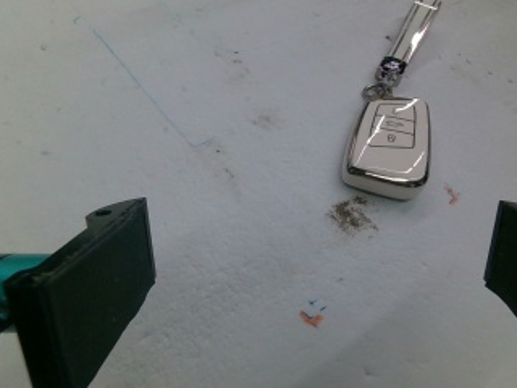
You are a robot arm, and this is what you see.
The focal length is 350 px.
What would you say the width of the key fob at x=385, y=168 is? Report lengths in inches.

around 1.5 in

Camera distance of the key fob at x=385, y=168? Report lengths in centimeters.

around 16.7 cm

